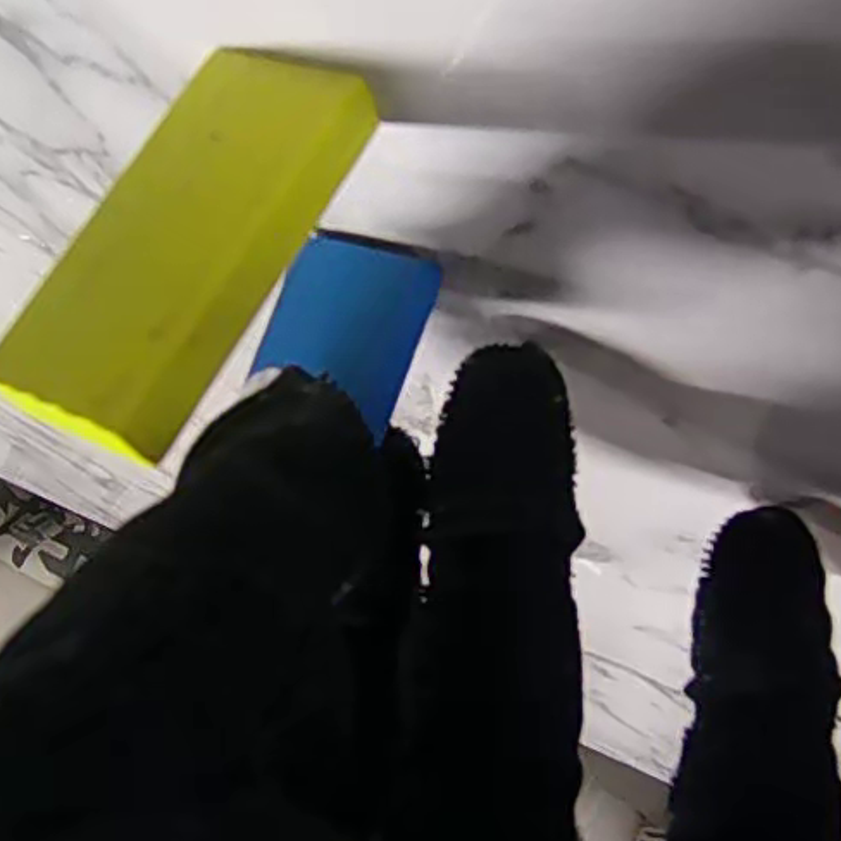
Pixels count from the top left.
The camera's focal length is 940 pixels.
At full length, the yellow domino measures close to 4 cm.
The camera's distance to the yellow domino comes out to 9 cm.
